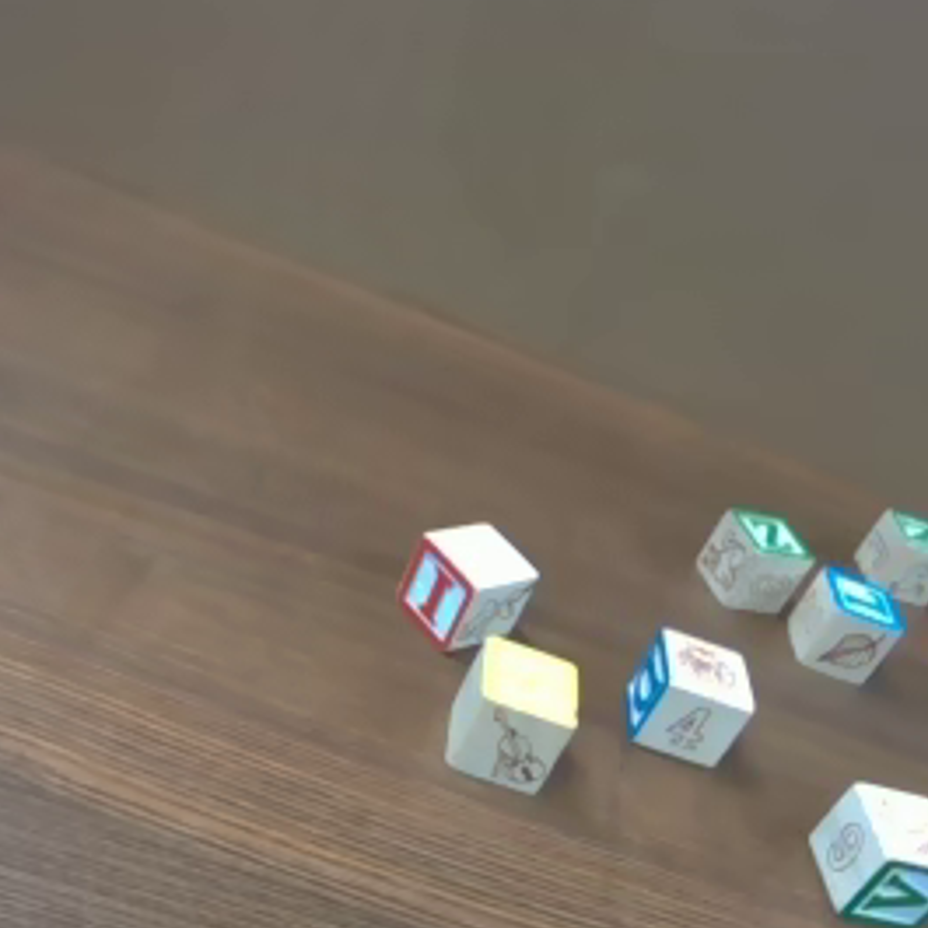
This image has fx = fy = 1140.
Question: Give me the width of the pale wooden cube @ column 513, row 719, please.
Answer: The true width of the pale wooden cube @ column 513, row 719 is 3 centimetres.

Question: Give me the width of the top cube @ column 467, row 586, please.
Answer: The true width of the top cube @ column 467, row 586 is 4 centimetres.

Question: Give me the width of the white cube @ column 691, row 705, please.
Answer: The true width of the white cube @ column 691, row 705 is 4 centimetres.

